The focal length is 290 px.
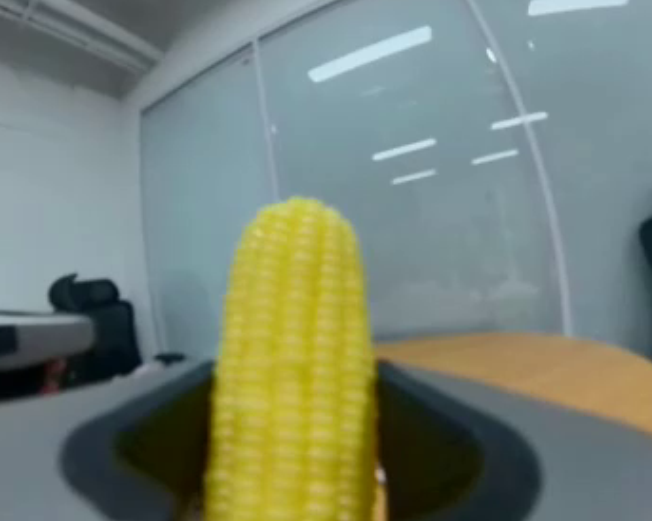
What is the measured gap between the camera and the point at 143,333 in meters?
1.763

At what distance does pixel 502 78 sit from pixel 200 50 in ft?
5.765

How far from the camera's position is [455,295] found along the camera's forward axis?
106.7 centimetres

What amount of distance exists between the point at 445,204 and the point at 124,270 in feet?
6.510

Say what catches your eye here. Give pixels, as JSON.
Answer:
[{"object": "corn cob", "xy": [287, 432]}]

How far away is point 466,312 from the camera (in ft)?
3.462

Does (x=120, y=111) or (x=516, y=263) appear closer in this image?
(x=516, y=263)

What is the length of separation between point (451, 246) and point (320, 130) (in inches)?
29.66

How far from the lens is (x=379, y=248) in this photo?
3.828 feet

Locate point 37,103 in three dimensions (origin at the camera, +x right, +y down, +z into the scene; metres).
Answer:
(-1.933, -1.019, 1.180)

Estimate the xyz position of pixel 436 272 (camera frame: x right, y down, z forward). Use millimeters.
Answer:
(425, 52, 1090)

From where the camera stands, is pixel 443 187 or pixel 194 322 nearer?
pixel 443 187

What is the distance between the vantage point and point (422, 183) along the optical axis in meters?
1.081

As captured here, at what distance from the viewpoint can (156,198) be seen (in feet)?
5.499

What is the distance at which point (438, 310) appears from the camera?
43.14 inches

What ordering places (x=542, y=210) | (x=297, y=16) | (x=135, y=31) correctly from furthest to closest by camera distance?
(x=135, y=31), (x=297, y=16), (x=542, y=210)

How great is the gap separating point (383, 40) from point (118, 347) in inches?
86.49

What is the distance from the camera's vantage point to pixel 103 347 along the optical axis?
138.1cm
